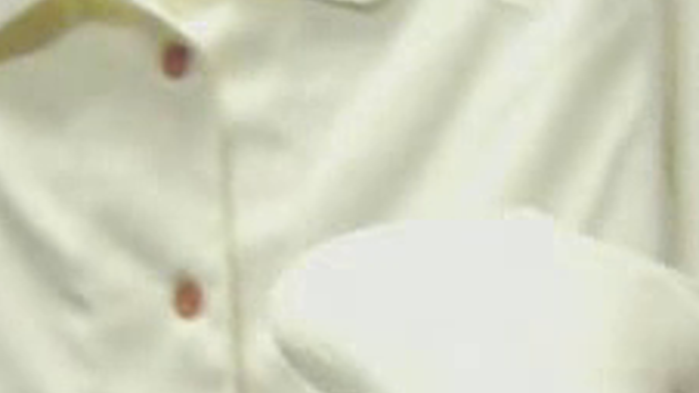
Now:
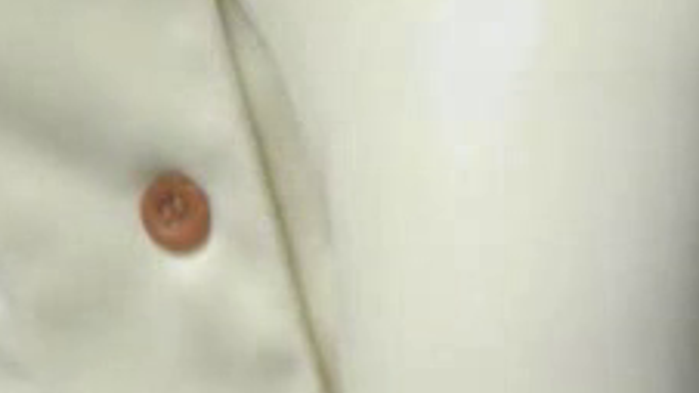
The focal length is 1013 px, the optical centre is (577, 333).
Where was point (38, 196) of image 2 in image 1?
[126, 278]
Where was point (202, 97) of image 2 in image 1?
[212, 247]
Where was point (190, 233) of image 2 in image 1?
[191, 309]
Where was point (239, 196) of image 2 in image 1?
[218, 297]
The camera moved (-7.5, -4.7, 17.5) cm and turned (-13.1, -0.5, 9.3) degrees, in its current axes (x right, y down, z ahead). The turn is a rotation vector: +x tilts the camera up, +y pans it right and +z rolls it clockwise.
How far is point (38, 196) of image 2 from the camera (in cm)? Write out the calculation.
In image 1: (126, 278)
Lens distortion: too large to triangulate
Depth by eye ≈ 16.2 cm
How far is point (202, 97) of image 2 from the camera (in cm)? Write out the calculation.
In image 1: (212, 247)
Lens distortion: too large to triangulate
Depth by eye ≈ 15.5 cm
